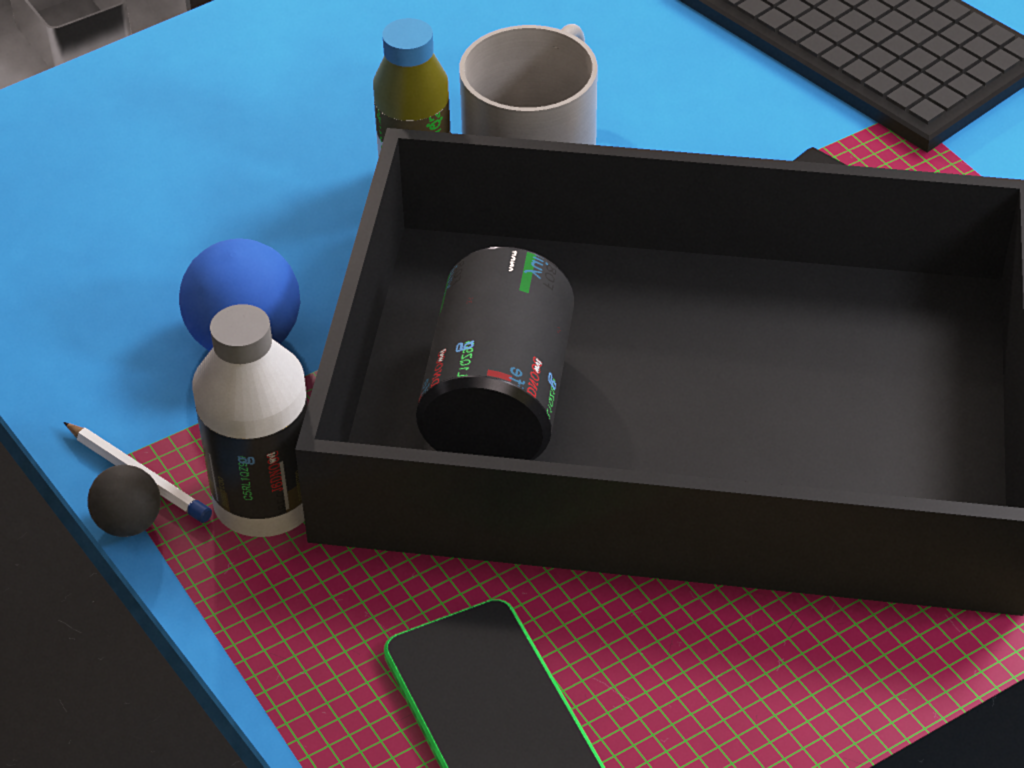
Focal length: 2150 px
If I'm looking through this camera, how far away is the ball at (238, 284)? 47.5 inches
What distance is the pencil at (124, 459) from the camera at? 46.9 inches
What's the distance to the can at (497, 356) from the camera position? 45.2 inches
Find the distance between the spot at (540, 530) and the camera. 44.2 inches
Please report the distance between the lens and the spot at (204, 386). 43.4 inches
